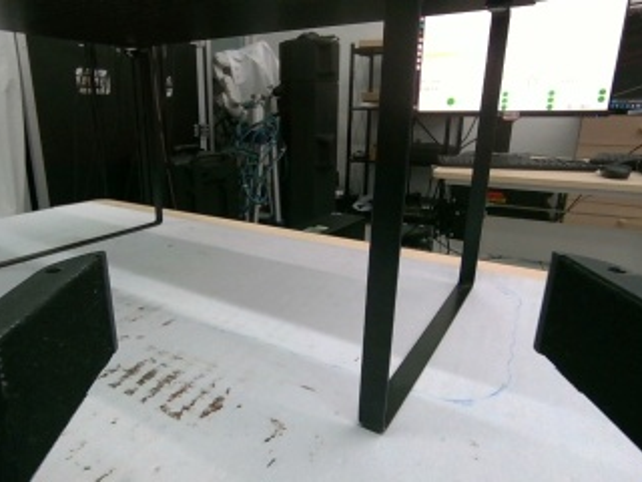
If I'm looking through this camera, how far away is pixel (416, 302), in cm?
about 32.7 cm

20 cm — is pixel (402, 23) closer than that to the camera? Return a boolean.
true

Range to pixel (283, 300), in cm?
about 32.0 cm

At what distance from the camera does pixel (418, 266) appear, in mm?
about 403 mm

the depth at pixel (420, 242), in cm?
about 192.3 cm

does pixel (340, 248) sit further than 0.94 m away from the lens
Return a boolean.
false

